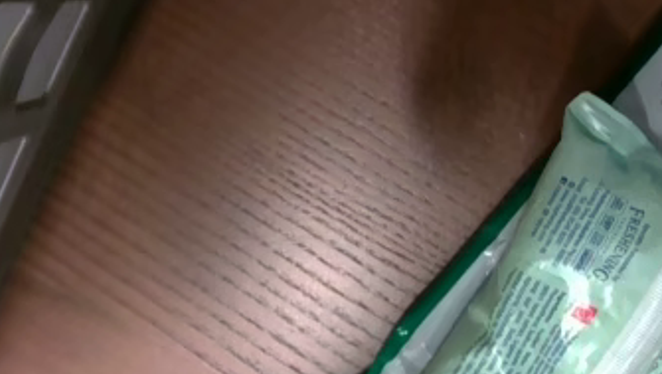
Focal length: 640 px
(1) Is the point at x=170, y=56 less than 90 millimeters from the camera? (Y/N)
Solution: N.
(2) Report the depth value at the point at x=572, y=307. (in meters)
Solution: Depth: 0.156 meters.
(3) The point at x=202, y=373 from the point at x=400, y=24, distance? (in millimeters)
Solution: About 135 millimeters.
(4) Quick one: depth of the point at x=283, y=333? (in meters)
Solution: The camera is 0.216 meters from the point at x=283, y=333.
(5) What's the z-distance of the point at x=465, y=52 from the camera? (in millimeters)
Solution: That's 183 millimeters.
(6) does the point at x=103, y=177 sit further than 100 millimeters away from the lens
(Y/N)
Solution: Y.
